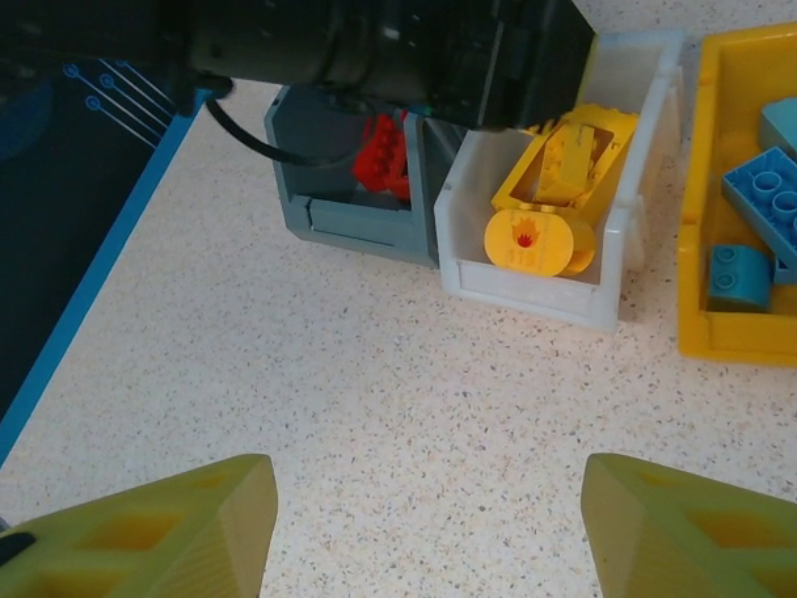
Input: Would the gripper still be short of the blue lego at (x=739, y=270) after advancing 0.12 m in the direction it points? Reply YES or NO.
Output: YES
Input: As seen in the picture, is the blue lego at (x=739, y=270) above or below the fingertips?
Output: Above
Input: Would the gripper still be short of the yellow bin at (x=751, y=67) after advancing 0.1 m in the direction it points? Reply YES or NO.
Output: YES
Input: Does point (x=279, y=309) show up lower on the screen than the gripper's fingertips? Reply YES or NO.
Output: NO
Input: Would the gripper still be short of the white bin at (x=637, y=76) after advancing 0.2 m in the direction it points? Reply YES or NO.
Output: YES
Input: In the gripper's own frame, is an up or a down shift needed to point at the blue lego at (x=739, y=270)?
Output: Down
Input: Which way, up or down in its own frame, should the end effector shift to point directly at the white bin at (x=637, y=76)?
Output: Up
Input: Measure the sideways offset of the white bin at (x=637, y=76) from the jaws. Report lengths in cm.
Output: 14.0 cm to the right
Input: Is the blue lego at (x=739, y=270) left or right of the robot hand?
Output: Right
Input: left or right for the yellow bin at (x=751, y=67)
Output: Right
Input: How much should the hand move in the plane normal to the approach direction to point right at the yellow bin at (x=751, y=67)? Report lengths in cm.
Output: 18.9 cm to the right and 5.7 cm up
